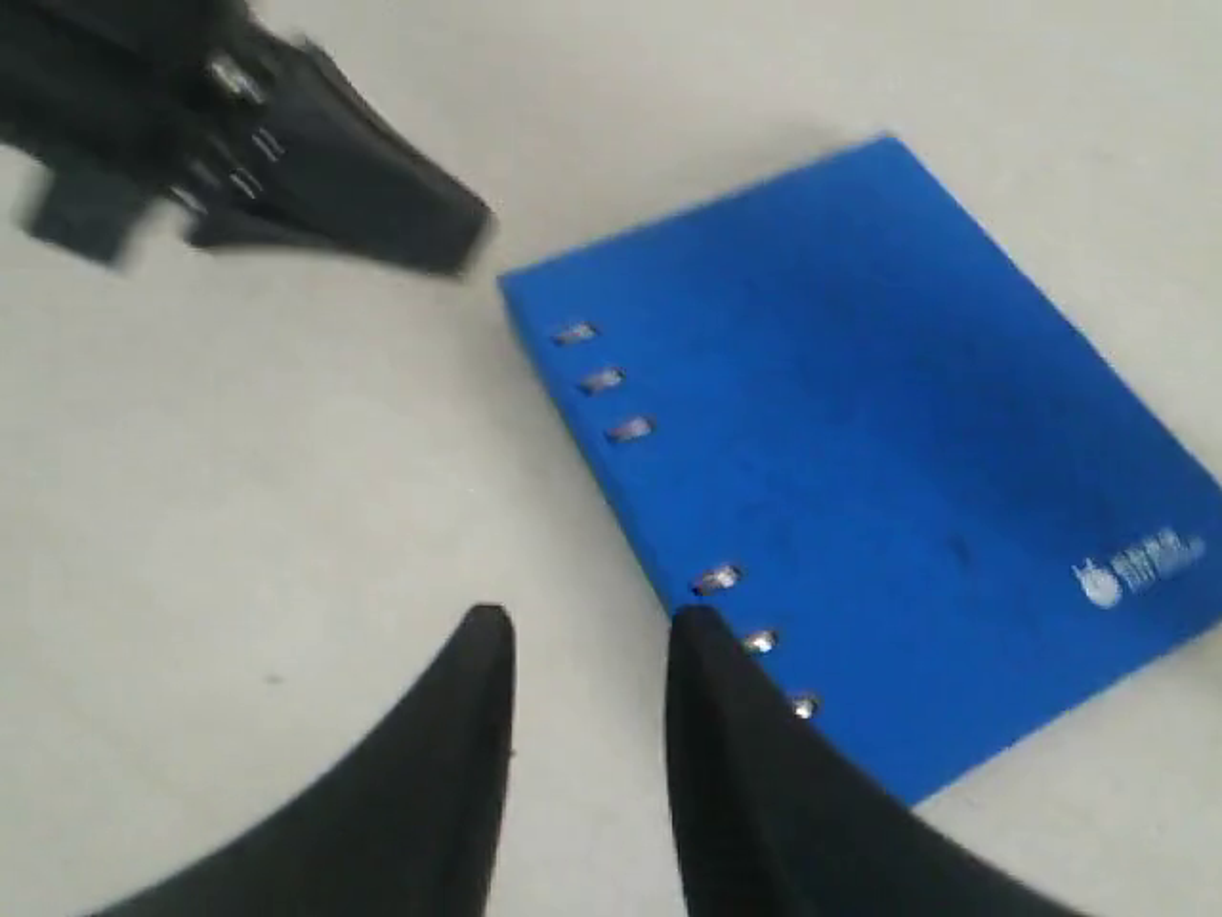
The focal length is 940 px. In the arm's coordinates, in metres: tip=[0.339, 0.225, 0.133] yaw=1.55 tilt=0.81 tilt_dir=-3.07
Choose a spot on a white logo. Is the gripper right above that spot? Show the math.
White logo: at (1159, 554)
Where the gripper would land: (646, 773)
Offset right in the picture ≈ 0.132 m
Offset up in the picture ≈ 0.051 m
Picture right, in the arm's axes = (cos(yaw), sin(yaw)) = (cos(1.55), sin(1.55)) = (0.021, 1.000)
Picture up, in the arm's axes = (-sin(yaw), cos(yaw)) = (-1.000, 0.021)
Move = offset right × picture right + offset up × picture up = 0.132 × (0.021, 1.000) + 0.051 × (-1.000, 0.021) = (-0.048, 0.133) m
New position = tip + move = (0.339, 0.225) + (-0.048, 0.133) = (0.291, 0.358) m
Length of the move = √((-0.048)² + 0.133²) = 0.141 m
Lined up (within 0.02 m)? 0.141 ≥ 0.02, so no
